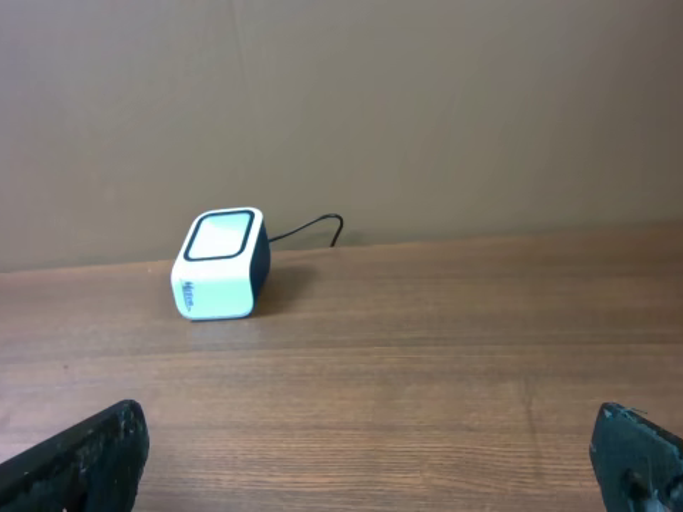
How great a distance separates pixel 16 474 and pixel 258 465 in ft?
0.93

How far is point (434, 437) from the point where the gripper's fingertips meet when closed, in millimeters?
252

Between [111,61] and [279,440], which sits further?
[111,61]

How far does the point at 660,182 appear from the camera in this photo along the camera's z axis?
0.56 meters

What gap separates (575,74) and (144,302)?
0.59 m

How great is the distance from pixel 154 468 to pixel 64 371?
0.20 meters

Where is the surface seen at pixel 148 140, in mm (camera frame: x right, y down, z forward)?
(-261, -158, 643)

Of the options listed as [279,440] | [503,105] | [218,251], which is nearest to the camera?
[279,440]

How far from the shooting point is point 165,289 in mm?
607

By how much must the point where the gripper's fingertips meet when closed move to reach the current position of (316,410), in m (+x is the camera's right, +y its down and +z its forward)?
(-0.025, 0.087, 0.271)

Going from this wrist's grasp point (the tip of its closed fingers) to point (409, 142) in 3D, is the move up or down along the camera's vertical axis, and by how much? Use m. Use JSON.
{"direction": "up", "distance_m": 0.180}

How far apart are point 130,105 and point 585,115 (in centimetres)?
58.3

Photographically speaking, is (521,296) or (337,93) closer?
(521,296)

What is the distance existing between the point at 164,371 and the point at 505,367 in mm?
311

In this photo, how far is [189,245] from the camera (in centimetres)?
53.4

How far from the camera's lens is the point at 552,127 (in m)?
0.55

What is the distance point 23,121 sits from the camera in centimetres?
65.8

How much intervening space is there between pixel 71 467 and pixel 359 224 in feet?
1.91

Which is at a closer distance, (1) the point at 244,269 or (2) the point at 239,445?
(2) the point at 239,445

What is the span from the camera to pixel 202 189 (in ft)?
2.17

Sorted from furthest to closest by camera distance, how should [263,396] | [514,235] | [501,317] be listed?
[514,235]
[501,317]
[263,396]

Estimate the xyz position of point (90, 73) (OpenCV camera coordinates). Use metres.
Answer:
(-0.325, -0.238, 0.616)

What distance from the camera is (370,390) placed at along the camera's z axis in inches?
14.81

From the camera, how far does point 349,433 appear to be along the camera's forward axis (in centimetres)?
33.9

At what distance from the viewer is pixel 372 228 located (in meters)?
0.65

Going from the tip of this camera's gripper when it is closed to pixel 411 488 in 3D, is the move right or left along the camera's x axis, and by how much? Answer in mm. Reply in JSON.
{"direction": "right", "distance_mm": 39}

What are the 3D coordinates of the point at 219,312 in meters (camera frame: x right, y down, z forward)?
(-0.131, 0.061, 0.512)
